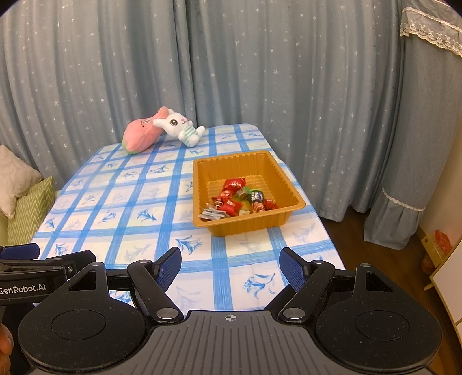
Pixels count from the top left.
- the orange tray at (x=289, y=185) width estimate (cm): 21.1
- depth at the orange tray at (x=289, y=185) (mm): 449
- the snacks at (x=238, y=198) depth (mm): 522
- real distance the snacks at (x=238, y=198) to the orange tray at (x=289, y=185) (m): 0.131
